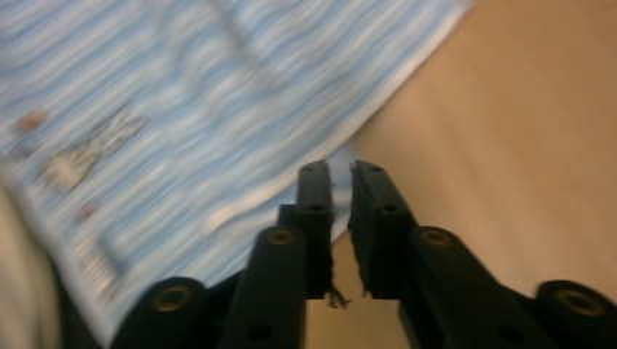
Query: The surface at [152, 73] — depth?
Result: 19.9 cm
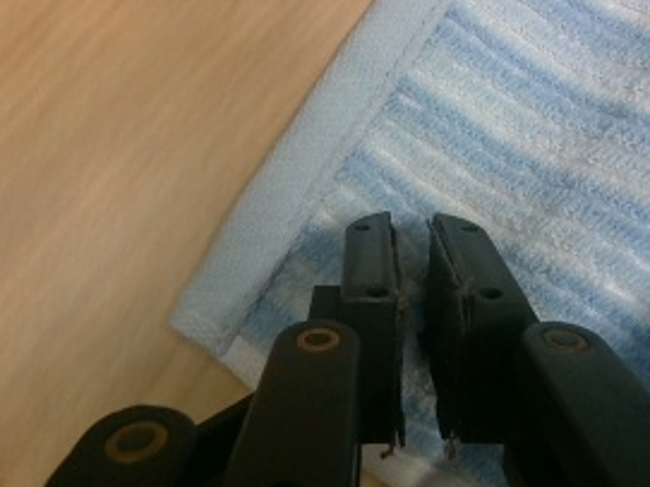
Query: The surface at [82, 58] — depth?
Result: 11.8 cm
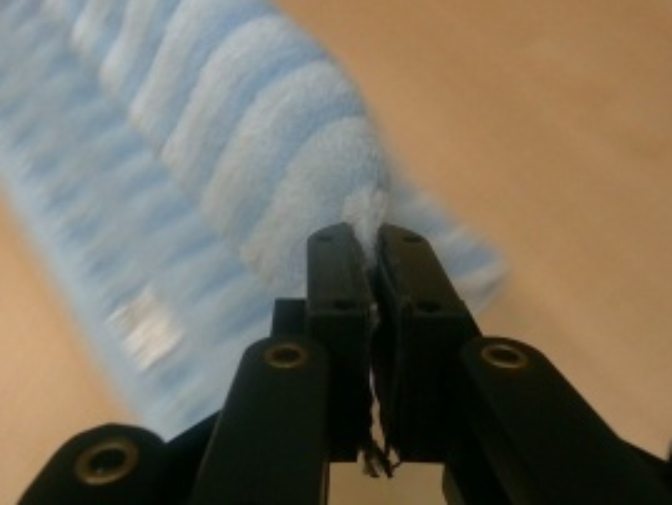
Query: The surface at [608, 98] — depth?
Result: 27.6 cm
